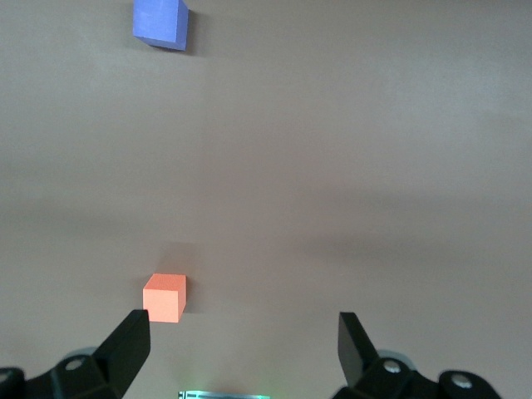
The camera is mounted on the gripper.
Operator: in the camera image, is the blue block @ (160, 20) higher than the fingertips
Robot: Yes.
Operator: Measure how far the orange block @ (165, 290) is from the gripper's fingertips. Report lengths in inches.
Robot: I estimate 17.0 inches.
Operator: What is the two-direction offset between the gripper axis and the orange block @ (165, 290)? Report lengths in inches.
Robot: The gripper should go 6.4 inches to the left and 5.5 inches down.
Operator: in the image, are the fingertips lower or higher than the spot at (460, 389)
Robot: The fingertips are higher in the image.
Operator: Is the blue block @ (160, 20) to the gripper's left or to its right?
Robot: Left, as far as I can tell.
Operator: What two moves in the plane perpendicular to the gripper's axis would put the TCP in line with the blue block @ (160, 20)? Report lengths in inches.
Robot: To center the blue block @ (160, 20) on the tool axis, the gripper moves 5.3 inches to the left and 10.8 inches up.
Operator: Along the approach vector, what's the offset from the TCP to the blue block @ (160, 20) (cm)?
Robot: I'd say 31.1 centimeters.
